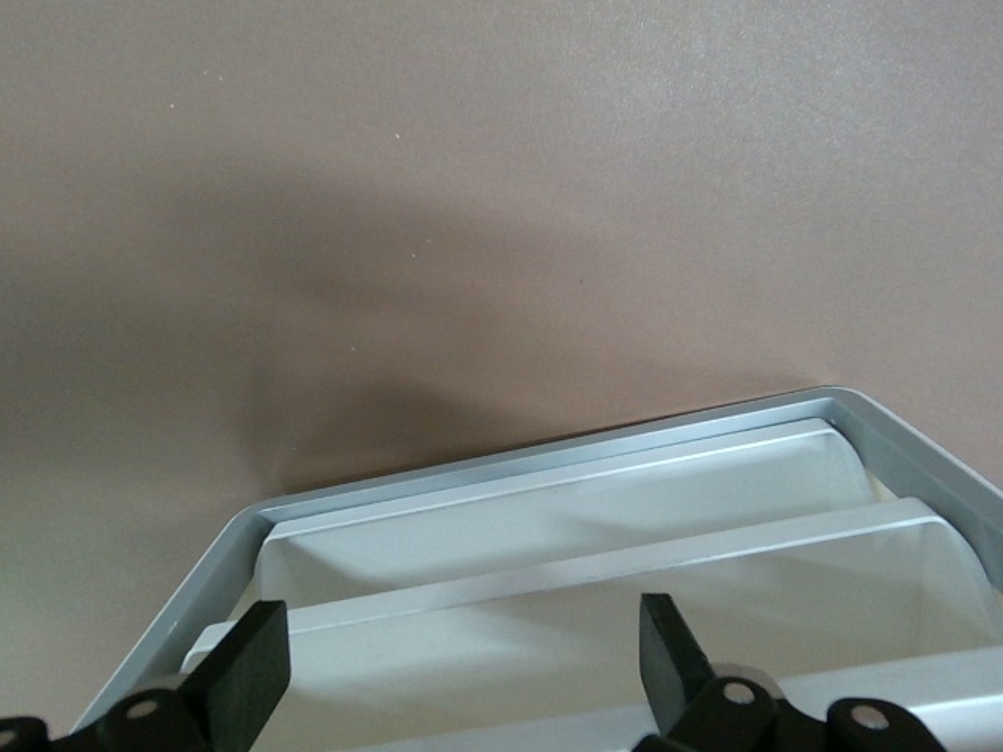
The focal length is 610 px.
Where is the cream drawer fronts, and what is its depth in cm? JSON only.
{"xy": [596, 516], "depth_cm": 25.1}
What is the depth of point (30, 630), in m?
0.335
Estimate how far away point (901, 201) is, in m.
0.230
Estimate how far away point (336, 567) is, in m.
0.262
